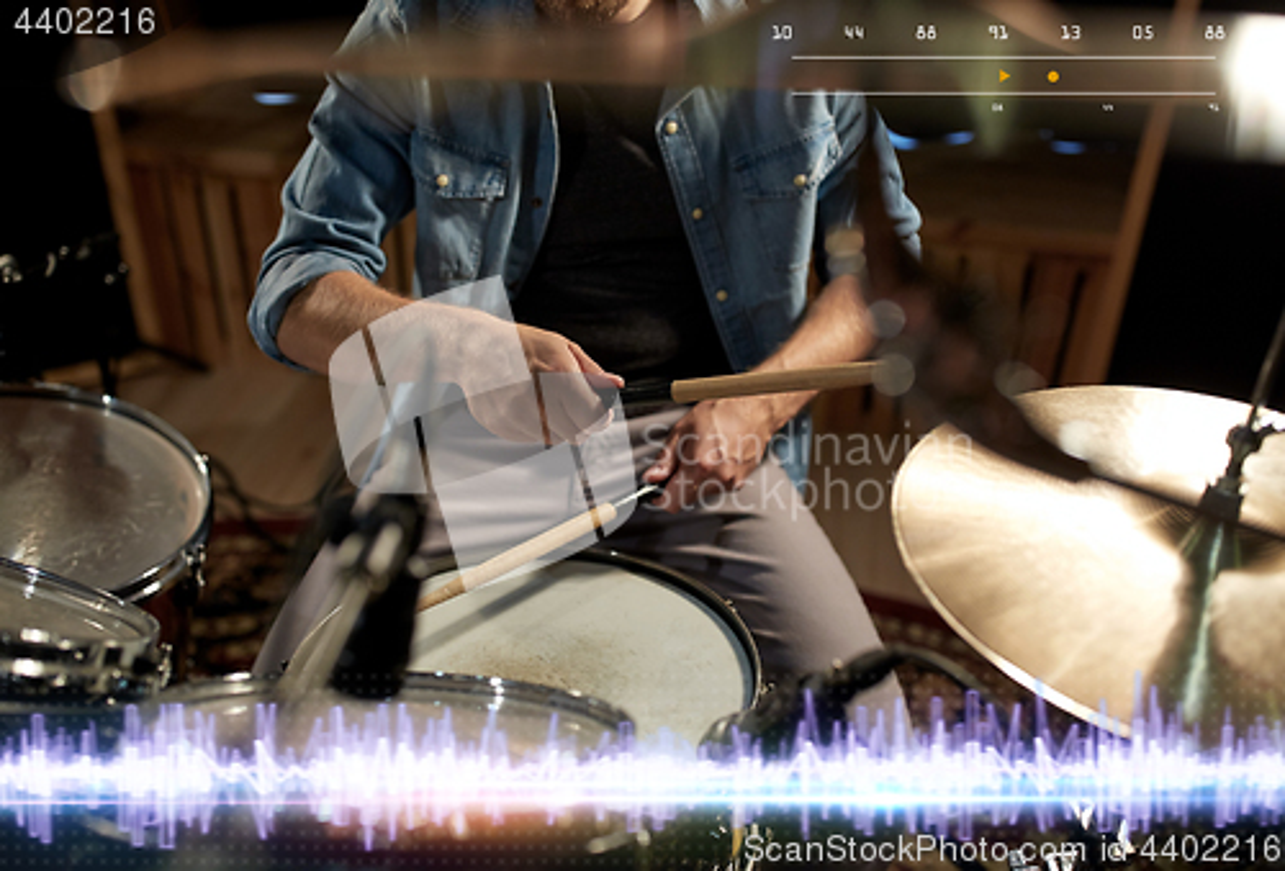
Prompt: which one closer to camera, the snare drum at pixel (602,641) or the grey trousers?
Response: the snare drum

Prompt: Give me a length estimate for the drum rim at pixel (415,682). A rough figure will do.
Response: 33 cm

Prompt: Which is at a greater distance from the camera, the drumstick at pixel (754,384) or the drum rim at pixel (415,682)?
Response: the drumstick

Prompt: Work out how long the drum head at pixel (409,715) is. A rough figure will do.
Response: 33 cm

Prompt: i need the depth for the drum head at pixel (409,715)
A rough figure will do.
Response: 74 cm

